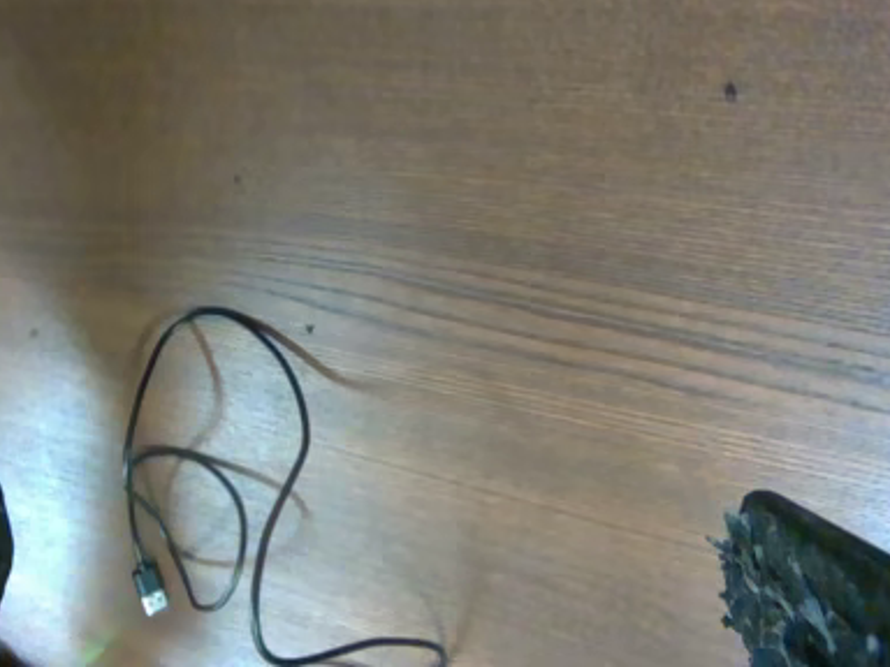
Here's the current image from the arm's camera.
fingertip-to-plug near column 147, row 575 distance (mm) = 399
